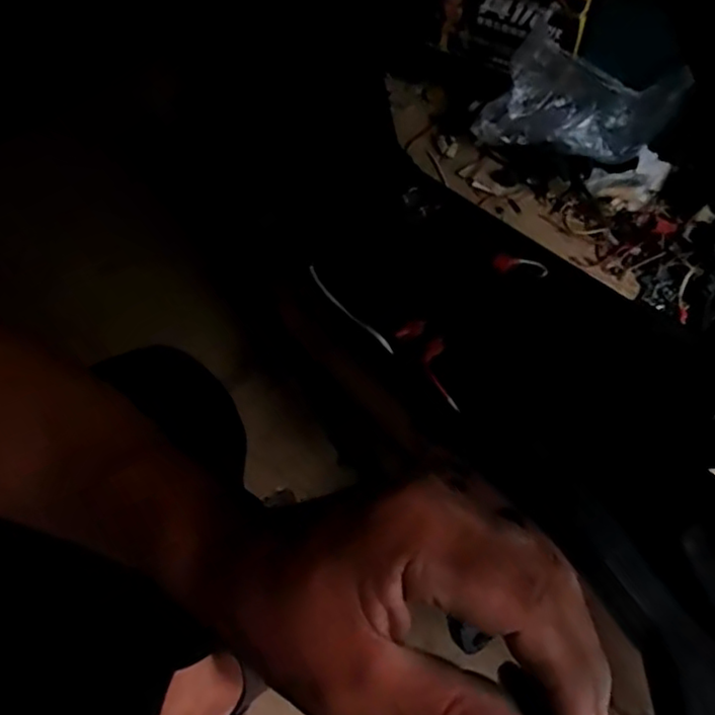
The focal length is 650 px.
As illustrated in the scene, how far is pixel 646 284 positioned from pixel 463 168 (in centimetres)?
41.0

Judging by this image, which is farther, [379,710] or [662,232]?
[662,232]

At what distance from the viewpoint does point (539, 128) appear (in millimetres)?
1185

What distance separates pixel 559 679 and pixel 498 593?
30 millimetres

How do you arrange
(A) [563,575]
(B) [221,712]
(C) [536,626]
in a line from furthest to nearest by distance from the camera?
1. (B) [221,712]
2. (A) [563,575]
3. (C) [536,626]

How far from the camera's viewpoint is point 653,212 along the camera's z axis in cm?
117.0

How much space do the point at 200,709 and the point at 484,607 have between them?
55.9cm

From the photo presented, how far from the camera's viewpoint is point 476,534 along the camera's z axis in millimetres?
216

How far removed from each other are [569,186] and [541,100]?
165 millimetres

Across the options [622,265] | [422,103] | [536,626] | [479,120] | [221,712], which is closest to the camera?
[536,626]

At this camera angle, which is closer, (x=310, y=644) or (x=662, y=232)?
(x=310, y=644)

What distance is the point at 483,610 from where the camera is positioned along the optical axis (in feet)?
0.67

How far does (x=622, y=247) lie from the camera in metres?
1.16

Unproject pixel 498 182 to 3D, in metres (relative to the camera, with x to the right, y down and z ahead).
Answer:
(0.274, -0.340, 1.260)

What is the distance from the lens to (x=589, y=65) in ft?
3.81

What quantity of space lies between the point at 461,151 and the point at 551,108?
0.19m

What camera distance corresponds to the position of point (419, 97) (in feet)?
4.70

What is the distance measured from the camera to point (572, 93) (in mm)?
1172

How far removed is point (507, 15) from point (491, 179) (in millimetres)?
305

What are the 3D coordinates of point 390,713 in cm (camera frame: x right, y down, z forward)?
(1.0, 11.4, 20.9)

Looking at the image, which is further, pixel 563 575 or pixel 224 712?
pixel 224 712

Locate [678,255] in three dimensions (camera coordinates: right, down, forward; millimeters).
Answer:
(547, -175, 1119)

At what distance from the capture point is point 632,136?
1175 millimetres
